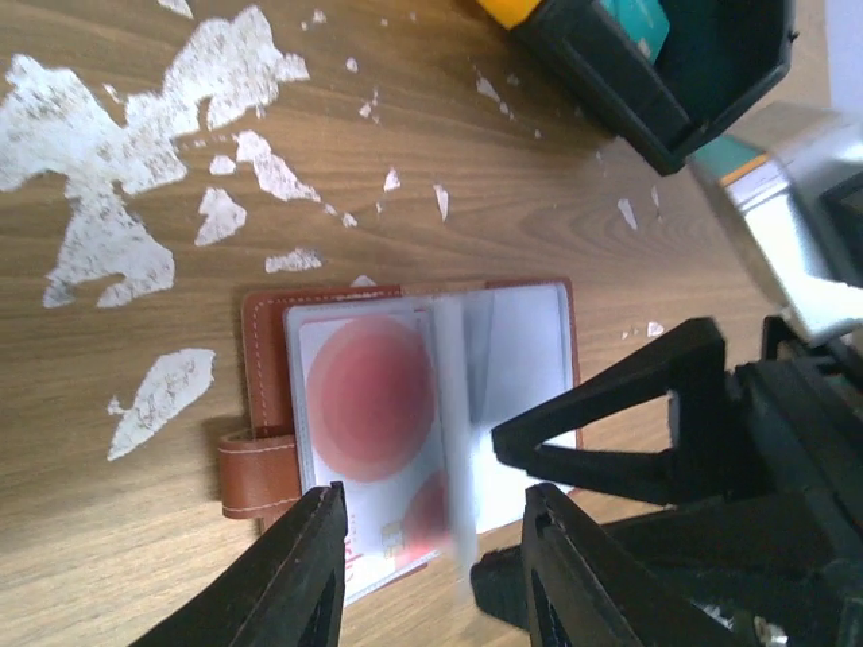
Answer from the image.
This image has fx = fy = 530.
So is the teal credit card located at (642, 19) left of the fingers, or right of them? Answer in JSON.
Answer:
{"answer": "right"}
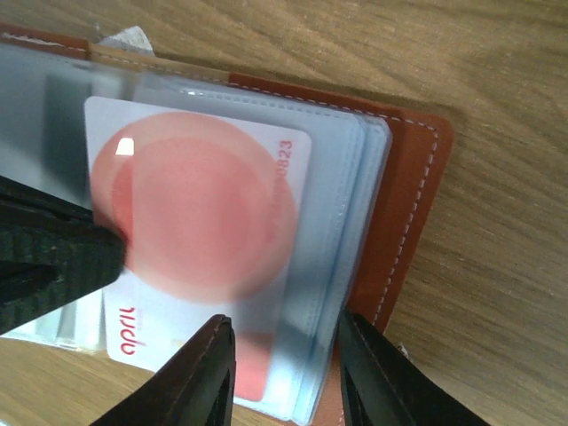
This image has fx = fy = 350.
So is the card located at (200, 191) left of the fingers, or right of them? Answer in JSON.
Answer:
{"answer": "left"}
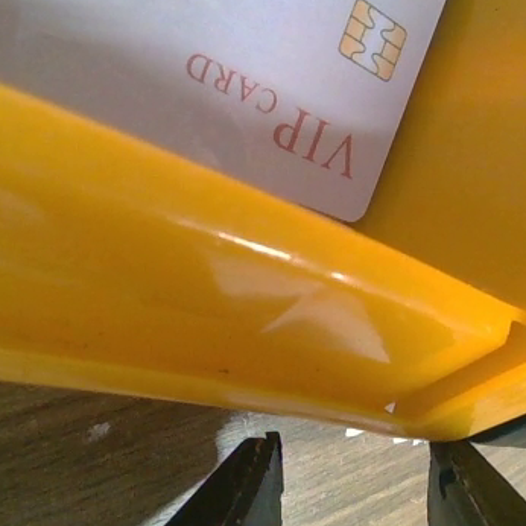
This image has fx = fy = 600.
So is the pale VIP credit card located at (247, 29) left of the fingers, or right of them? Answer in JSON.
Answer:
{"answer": "left"}
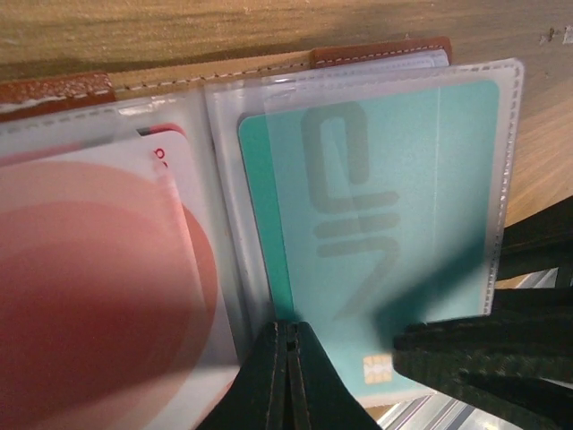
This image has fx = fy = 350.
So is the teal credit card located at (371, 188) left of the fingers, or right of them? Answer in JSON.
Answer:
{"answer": "right"}
